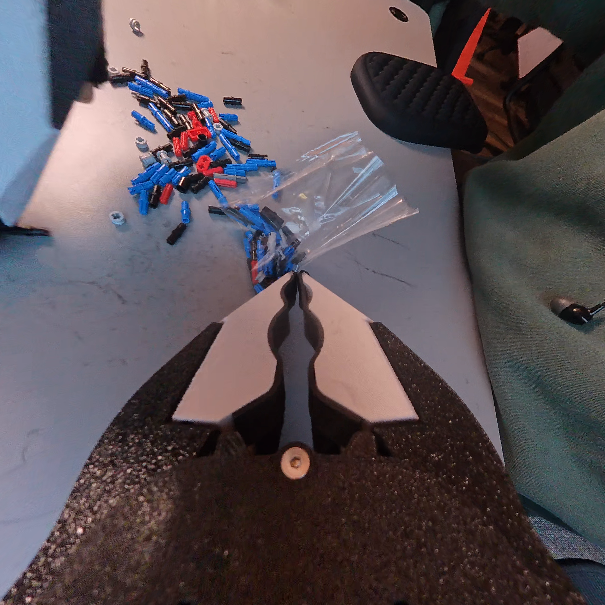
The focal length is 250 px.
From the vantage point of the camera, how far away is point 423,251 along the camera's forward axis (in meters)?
0.232

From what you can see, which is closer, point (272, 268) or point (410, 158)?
point (272, 268)

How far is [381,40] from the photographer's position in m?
0.356

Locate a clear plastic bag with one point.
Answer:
[334,199]

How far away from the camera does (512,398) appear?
0.622 feet

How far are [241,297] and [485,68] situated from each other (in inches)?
141.77

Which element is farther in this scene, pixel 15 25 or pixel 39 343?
pixel 39 343

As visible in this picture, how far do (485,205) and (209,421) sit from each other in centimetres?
30.7

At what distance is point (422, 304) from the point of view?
8.21 inches

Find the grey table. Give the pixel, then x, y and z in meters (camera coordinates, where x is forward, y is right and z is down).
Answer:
[98, 327], at (0.134, -0.108, 0.013)

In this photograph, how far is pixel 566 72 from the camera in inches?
42.65

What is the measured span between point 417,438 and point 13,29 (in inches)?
6.46

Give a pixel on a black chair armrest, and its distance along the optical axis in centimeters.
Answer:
[416, 101], 28.3 centimeters

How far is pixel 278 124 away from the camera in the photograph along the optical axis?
23.2 centimetres

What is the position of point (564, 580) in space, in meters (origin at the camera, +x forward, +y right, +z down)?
(0.042, 0.043, 0.046)

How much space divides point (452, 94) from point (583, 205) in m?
0.230

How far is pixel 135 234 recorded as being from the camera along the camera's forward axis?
0.157 metres

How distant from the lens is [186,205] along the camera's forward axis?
17.0cm

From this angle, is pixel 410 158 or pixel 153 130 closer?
pixel 153 130

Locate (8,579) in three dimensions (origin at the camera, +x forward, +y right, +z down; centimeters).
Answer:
(9.6, -11.1, 10.4)
